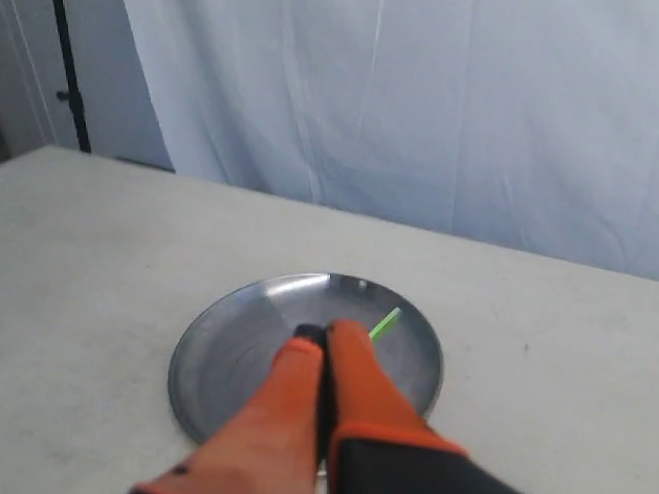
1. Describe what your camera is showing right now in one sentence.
An orange and black gripper is in front of a round grey metal dish with a small green stick-like object in it, on a pale surface with a light-coloured sheet hanging behind.
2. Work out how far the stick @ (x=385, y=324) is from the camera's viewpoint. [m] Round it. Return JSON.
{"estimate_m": 0.55}
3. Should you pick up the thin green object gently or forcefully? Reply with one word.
Gently
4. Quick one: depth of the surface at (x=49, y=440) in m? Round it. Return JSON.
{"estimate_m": 0.45}
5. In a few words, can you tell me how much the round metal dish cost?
Can't tell from a photo.
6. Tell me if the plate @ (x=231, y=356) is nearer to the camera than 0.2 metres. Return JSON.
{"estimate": false}
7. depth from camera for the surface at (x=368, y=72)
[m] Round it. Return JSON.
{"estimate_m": 0.77}
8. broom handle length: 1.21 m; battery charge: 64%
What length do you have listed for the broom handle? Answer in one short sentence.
The broom handle is listed as 1.21 m long.
